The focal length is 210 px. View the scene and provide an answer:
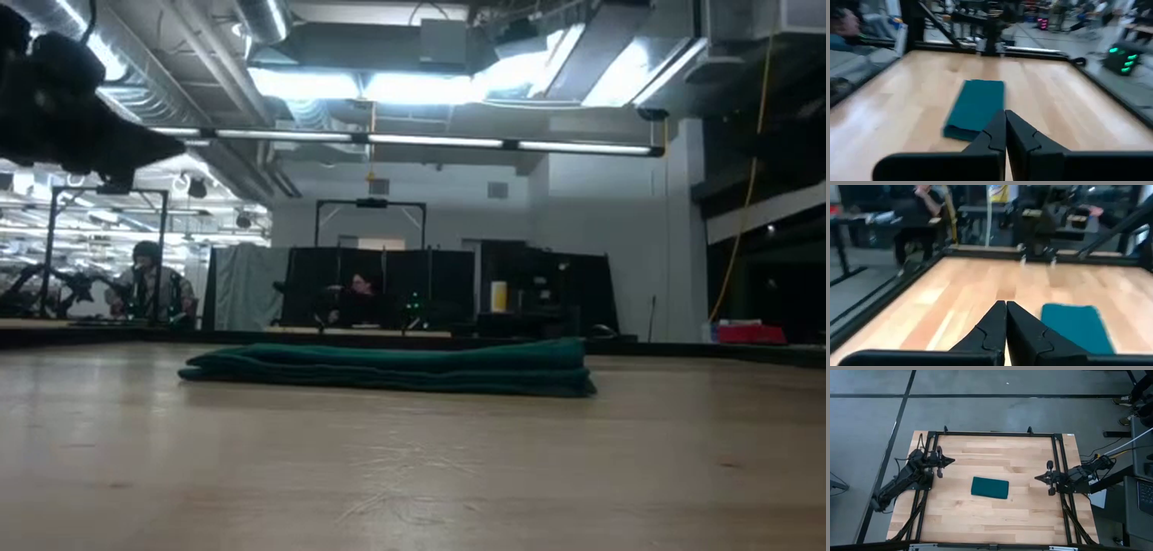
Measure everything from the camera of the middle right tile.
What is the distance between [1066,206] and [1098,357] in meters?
0.617

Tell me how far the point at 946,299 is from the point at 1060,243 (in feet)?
2.527

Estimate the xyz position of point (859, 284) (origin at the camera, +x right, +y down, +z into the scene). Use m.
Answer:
(-1.639, 0.112, 2.524)

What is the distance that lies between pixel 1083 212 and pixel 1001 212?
0.708m

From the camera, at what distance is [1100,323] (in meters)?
0.430

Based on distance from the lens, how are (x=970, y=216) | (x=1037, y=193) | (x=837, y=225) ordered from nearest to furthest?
(x=1037, y=193) → (x=970, y=216) → (x=837, y=225)

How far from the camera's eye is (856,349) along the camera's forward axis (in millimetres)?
340

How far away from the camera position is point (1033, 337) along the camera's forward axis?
68 mm

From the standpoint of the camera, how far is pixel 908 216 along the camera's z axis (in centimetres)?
240.8

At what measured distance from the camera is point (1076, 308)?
481 mm

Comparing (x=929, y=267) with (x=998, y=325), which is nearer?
(x=998, y=325)

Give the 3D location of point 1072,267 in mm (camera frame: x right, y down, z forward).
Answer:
(283, -27, 734)

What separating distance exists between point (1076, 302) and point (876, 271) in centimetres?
304.1

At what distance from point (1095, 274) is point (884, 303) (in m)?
0.619

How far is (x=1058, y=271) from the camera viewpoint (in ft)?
2.292

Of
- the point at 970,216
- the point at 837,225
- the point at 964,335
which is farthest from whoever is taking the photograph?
the point at 837,225

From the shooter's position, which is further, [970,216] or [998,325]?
[970,216]

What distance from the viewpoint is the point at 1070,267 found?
0.734 meters

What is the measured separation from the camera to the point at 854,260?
333.5 centimetres

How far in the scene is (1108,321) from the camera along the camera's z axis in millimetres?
440

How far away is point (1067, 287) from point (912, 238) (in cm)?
241.7

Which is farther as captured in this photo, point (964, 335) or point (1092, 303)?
point (1092, 303)

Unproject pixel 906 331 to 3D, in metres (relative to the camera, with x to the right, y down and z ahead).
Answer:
(-0.161, 0.106, 0.389)
